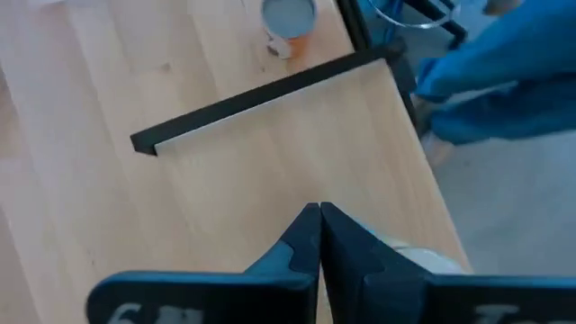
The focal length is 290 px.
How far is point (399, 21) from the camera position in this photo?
1.225 m

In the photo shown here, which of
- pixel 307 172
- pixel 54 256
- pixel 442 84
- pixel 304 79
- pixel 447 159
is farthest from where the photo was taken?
pixel 447 159

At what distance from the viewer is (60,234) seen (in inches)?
13.60

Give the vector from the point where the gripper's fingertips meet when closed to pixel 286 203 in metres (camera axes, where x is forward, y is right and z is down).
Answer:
(0.116, -0.013, 0.011)

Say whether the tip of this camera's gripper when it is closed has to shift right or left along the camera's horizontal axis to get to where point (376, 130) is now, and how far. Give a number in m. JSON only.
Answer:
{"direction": "right", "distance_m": 0.060}

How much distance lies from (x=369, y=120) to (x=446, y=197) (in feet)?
3.808

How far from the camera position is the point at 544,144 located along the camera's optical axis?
1276 mm

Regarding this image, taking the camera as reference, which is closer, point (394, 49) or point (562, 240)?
point (394, 49)

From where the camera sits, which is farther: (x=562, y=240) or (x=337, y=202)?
(x=562, y=240)

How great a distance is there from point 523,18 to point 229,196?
0.786 m

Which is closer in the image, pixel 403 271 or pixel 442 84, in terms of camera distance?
pixel 403 271

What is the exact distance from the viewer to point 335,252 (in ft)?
0.262

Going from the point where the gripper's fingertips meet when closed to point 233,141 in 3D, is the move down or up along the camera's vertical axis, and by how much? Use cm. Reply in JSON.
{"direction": "up", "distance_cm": 3.7}

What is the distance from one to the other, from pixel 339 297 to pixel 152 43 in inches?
15.72

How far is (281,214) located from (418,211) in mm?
111

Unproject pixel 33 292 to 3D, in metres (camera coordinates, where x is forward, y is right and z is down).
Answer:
(0.338, -0.301, 0.149)

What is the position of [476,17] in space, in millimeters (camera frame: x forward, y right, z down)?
(1261, 815, -647)

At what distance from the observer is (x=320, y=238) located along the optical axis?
0.266 feet

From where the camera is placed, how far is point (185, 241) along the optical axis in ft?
1.179

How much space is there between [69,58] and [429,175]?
432 mm

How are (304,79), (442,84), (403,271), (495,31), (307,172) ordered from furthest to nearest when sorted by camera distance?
(442,84) > (495,31) > (307,172) > (304,79) > (403,271)

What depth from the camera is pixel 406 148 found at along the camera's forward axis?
23.8 cm

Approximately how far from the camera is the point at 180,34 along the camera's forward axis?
376mm

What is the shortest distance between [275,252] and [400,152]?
19.6 cm

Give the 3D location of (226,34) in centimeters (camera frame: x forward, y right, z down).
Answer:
(38.1, -8.4, -17.2)

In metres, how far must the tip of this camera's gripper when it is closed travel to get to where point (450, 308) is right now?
0.074

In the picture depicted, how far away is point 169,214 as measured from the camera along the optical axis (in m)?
0.360
